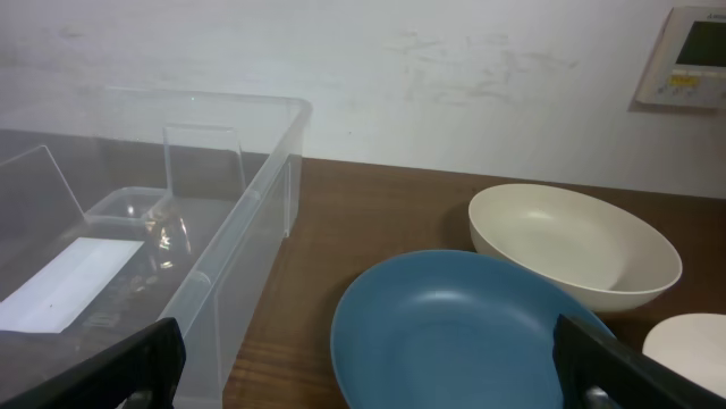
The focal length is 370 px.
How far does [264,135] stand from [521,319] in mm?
335

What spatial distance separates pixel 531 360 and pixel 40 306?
41.2 centimetres

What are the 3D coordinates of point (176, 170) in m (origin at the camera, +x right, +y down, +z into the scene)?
(-0.234, -0.041, 0.469)

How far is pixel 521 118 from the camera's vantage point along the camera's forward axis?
0.567 metres

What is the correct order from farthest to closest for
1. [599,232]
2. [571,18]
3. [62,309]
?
[571,18], [599,232], [62,309]

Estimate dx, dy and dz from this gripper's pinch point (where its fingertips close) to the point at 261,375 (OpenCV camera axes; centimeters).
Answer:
(-7.2, 9.2, 17.5)

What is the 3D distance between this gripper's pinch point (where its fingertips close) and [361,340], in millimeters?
207

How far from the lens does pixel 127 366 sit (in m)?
0.076

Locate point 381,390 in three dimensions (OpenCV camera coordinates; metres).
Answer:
(0.016, 0.134, 0.263)

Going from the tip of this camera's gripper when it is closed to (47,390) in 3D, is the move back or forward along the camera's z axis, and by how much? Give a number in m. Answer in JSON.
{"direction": "back", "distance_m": 0.032}

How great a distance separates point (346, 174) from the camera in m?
0.582

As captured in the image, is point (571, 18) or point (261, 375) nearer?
point (261, 375)

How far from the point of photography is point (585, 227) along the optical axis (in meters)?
0.454

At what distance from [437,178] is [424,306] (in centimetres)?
29.5

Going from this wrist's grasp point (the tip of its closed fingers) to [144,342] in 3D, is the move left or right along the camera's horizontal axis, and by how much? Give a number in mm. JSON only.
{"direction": "left", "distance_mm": 48}

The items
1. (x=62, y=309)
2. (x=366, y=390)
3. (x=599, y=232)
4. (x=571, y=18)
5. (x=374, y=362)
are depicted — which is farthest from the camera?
(x=571, y=18)

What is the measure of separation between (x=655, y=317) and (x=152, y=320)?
1.490ft

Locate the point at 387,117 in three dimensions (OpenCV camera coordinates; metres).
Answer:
(0.045, -0.138, 0.595)

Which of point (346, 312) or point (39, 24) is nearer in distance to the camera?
point (346, 312)

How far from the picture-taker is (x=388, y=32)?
1.757 feet

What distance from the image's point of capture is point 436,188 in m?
0.560

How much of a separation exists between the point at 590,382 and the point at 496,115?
55.2 centimetres

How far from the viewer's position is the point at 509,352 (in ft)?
0.980

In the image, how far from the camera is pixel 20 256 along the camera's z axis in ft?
1.154

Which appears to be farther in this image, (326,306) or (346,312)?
(326,306)

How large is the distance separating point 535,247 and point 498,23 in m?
0.310

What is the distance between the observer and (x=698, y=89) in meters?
0.487
